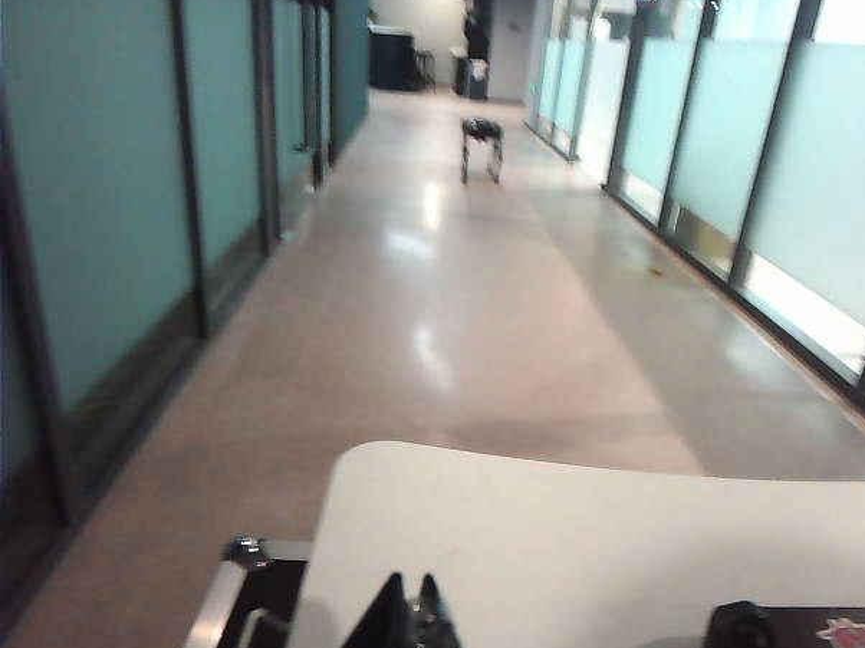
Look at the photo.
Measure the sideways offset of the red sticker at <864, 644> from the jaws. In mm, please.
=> Right by 253 mm.
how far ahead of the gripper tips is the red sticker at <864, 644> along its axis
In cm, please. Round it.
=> 20 cm.
